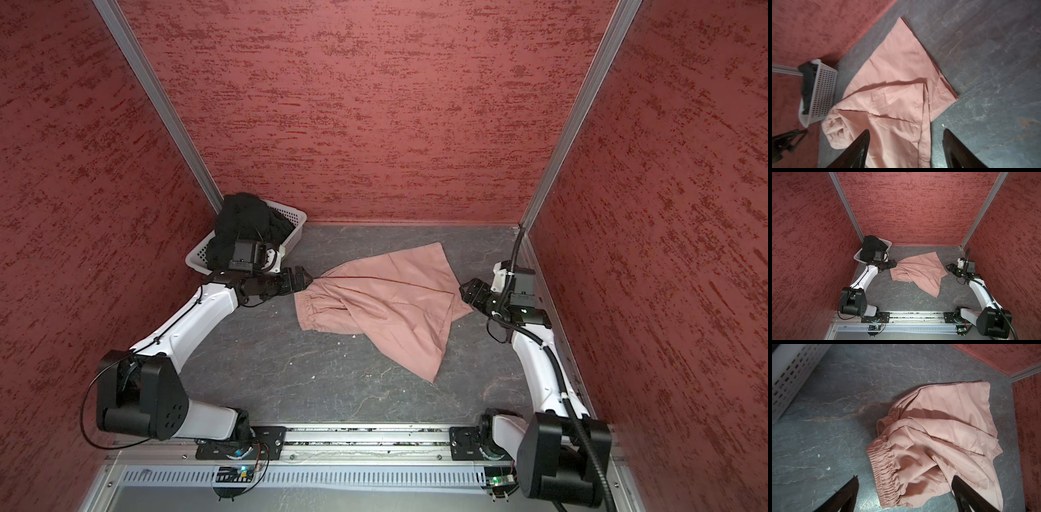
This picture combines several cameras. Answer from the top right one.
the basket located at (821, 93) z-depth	0.533 m
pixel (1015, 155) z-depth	0.151 m
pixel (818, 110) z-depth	0.526 m
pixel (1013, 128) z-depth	0.157 m
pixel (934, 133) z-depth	0.229 m
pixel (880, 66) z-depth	0.359 m
